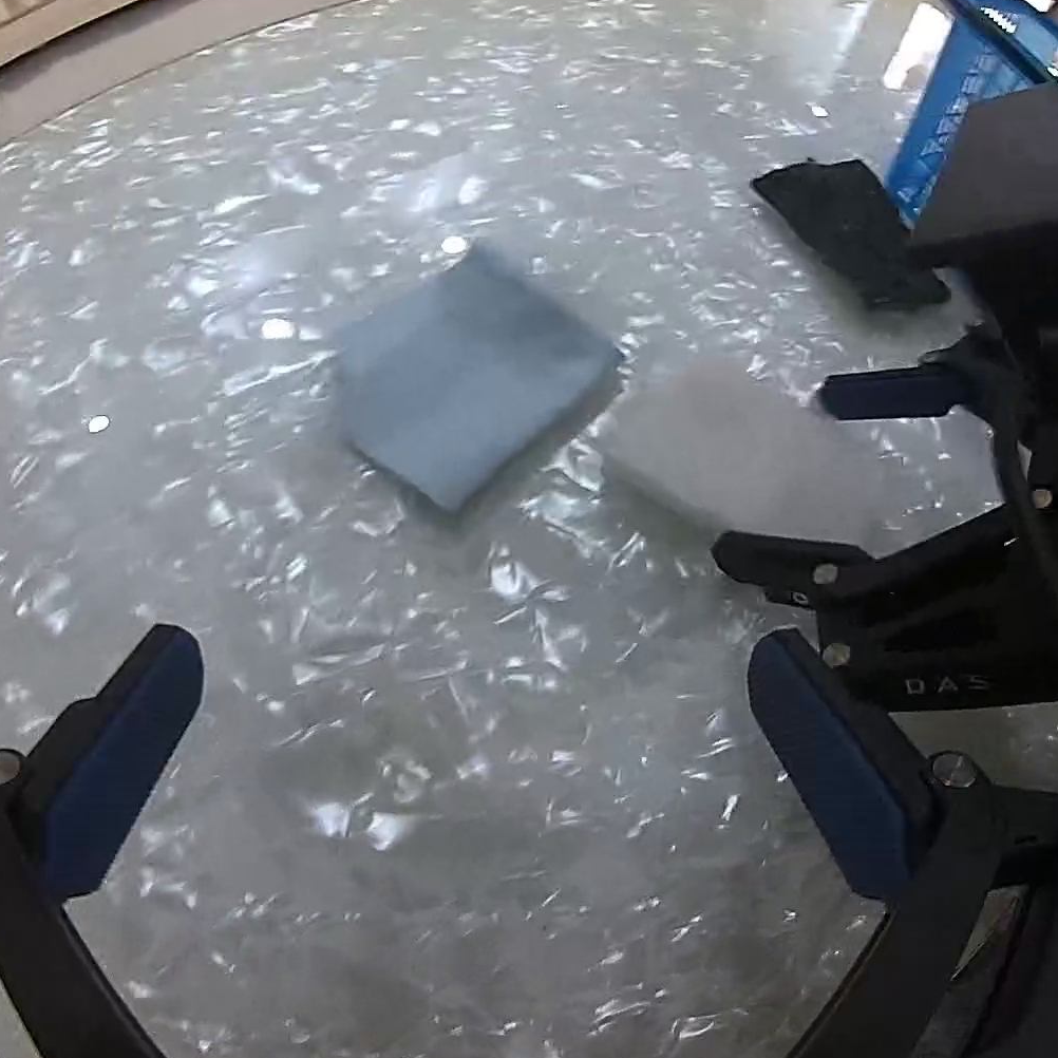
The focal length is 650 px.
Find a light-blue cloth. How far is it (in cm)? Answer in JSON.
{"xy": [476, 386], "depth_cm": 21.2}
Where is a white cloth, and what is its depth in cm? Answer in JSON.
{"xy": [735, 450], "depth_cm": 19.4}
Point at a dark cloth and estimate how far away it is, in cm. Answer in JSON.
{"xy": [846, 228], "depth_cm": 25.7}
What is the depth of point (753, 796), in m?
0.167
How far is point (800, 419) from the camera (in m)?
0.199
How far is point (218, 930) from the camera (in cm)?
14.1
